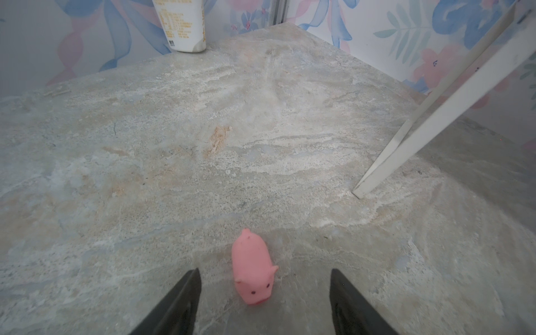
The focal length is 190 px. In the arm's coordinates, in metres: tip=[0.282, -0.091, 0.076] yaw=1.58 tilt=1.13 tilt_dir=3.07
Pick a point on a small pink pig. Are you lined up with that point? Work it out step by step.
Small pink pig: at (251, 271)
Where the gripper would land if it went straight down: (252, 288)
Error right in the picture ≈ -0.002 m
Error up in the picture ≈ 0.010 m
Picture right, in the arm's axes = (cos(yaw), sin(yaw)) = (cos(1.58), sin(1.58)) = (-0.009, 1.000)
Picture up, in the arm's axes = (-sin(yaw), cos(yaw)) = (-1.000, -0.009)
Move = error right × picture right + error up × picture up = -0.002 × (-0.009, 1.000) + 0.010 × (-1.000, -0.009) = (-0.010, -0.002) m
Goal = tip + move = (0.282, -0.091) + (-0.010, -0.002) = (0.272, -0.093) m
Length of the move = √((-0.010)² + (-0.002)²) = 0.010 m
Lined up (within 0.02 m)? 0.010 < 0.02, so yes
